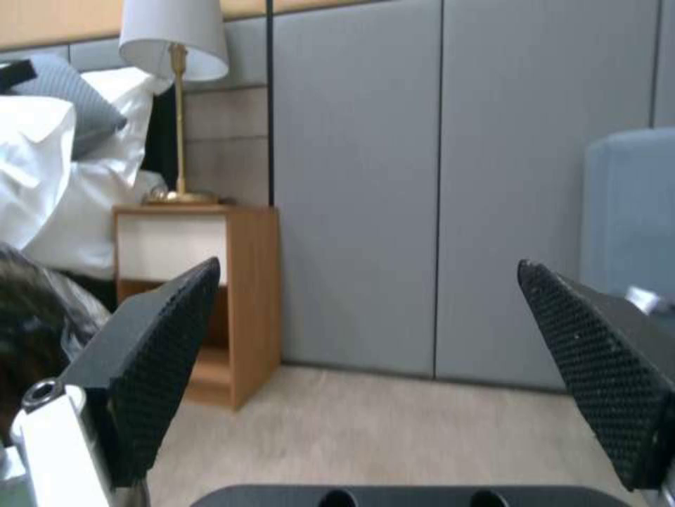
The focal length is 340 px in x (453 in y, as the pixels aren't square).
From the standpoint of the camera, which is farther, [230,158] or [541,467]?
[230,158]

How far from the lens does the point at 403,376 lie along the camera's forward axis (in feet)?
3.734

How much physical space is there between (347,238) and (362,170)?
172 millimetres

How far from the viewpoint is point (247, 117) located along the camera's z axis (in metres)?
1.171

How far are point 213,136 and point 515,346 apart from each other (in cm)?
112.8

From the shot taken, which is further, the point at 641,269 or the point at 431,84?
the point at 431,84

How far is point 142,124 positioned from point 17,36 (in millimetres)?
758

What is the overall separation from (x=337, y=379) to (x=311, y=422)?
25.3 cm

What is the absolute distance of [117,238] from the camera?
969 millimetres

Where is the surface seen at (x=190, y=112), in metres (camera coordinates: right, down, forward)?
(-0.528, -0.376, 1.219)

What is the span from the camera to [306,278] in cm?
118.9

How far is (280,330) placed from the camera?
1.224m

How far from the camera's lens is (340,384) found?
1.098m

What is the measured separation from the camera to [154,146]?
1.180 metres

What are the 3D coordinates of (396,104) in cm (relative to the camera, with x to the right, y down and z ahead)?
(17.9, -34.1, 105.1)

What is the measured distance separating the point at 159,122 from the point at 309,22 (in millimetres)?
580

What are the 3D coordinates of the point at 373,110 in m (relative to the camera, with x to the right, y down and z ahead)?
(0.109, -0.334, 1.070)

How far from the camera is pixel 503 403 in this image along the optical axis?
0.988m

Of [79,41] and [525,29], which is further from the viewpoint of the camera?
[79,41]

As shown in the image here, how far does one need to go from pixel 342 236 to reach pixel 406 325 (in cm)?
30.3

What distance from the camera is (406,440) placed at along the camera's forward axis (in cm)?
82.2
